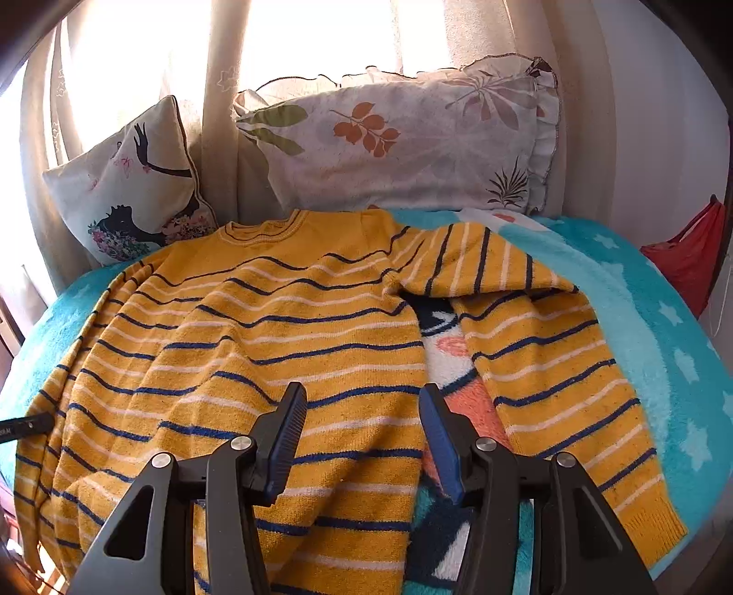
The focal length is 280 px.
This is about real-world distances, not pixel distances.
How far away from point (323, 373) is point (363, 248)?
162 millimetres

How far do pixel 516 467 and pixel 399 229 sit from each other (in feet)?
1.02

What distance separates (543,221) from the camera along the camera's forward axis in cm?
39.4

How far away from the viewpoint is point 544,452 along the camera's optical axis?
119 mm

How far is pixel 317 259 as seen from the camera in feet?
0.95

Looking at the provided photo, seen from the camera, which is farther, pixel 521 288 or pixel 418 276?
pixel 418 276

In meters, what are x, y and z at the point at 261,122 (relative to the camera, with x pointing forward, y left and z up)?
(0.306, 0.139, 0.267)

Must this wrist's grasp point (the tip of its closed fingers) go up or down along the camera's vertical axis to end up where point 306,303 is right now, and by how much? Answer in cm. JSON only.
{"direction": "up", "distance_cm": 4.6}

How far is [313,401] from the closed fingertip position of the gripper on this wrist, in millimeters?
54

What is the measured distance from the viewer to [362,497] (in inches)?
4.77

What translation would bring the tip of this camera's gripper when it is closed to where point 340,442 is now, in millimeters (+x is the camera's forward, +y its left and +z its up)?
(11, 13, -32)

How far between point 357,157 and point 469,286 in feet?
0.81

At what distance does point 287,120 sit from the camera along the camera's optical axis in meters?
0.30

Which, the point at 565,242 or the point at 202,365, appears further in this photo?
the point at 565,242

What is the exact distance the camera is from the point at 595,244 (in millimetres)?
316

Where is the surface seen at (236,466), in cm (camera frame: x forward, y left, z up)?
(6.4, 3.5, -4.2)

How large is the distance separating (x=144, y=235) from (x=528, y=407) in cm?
57.2

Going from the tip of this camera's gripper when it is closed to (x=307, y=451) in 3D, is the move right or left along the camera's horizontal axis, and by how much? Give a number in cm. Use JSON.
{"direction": "left", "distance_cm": 3.1}

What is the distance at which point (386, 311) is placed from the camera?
225 millimetres

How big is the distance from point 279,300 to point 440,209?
29.1 cm

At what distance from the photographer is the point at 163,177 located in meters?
0.31

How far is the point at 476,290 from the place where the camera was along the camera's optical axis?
0.696ft

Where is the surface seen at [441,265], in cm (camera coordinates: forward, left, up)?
(24.3, -7.1, 4.5)

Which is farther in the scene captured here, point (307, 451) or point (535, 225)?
point (535, 225)

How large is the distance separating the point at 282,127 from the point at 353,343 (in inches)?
12.31

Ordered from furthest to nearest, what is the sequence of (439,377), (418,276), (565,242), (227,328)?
(565,242), (418,276), (227,328), (439,377)

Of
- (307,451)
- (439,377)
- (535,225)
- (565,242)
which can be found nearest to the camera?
(307,451)
